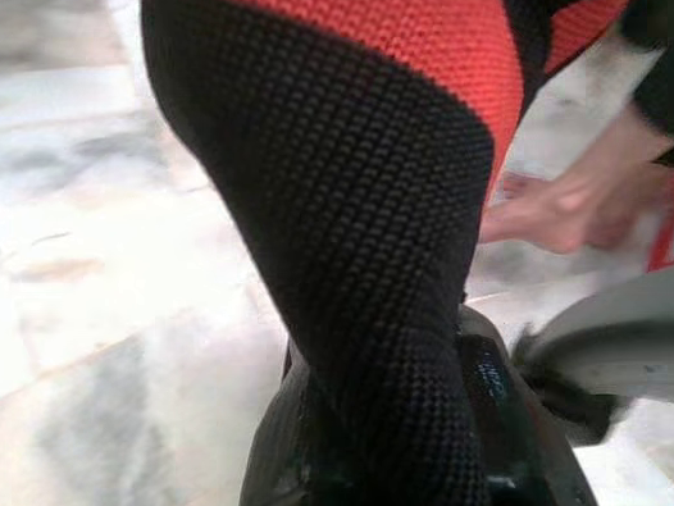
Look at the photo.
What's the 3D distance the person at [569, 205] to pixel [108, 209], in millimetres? 719 mm
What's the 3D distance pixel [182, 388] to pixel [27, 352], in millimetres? 225 mm
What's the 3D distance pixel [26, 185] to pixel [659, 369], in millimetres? 897 mm
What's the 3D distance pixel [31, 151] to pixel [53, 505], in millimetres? 550 mm
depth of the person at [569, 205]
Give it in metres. 0.757 m
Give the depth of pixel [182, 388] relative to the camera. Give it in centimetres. 76.2 cm
